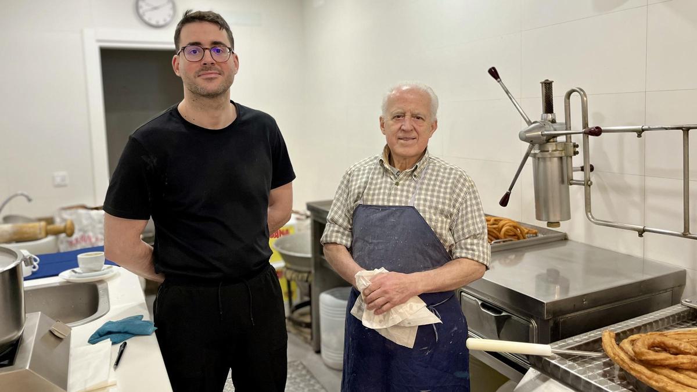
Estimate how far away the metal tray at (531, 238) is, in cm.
229.1
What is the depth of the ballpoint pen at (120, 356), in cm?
142.2
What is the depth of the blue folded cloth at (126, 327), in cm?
151.2
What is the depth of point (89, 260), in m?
2.035
